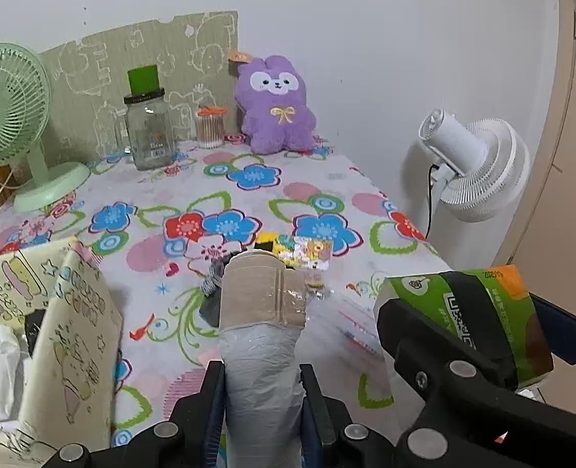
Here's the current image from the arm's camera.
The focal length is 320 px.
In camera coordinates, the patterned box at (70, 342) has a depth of fourteen centimetres.
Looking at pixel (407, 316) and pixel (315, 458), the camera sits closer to pixel (315, 458).
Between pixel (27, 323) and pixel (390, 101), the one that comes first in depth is pixel (27, 323).
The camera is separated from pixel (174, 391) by twenty centimetres.
